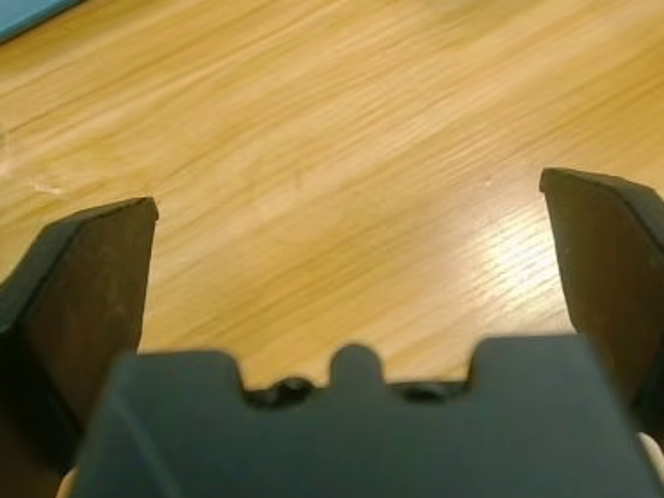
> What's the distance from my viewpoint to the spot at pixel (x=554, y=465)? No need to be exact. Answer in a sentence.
The depth of the spot at pixel (x=554, y=465) is 0.05 m.
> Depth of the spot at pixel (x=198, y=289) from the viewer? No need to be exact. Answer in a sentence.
In this image, the depth of the spot at pixel (x=198, y=289) is roughly 0.28 m.
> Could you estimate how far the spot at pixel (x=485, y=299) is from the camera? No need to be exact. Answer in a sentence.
Along the camera's viewing axis, the spot at pixel (x=485, y=299) is 0.28 m out.
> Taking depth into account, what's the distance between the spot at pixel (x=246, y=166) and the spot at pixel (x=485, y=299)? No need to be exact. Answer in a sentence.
Taking depth into account, the spot at pixel (x=246, y=166) and the spot at pixel (x=485, y=299) are 0.15 m apart.
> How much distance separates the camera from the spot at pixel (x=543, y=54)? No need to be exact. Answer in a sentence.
The depth of the spot at pixel (x=543, y=54) is 0.30 m.
